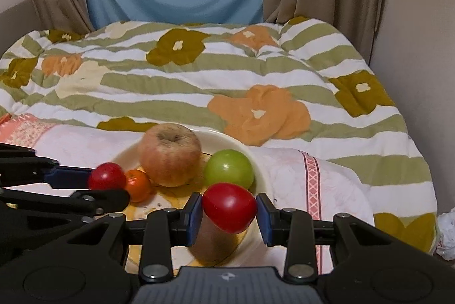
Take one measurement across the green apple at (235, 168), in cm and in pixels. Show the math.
Actual size ~ 5.0 cm
Opposite edges: (205, 166), (253, 170)
Size in pixels = sqrt((253 - 205)**2 + (170 - 166)**2) = 48 px
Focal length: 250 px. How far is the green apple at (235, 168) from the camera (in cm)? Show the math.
Depth = focal length * actual size / size in pixels = 250 * 5.0 / 48 = 26.0 cm
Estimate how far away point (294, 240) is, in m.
0.074
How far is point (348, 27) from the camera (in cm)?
111.5
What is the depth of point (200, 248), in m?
0.205
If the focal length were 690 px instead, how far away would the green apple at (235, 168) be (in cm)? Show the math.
Depth = focal length * actual size / size in pixels = 690 * 5.0 / 48 = 71.9 cm
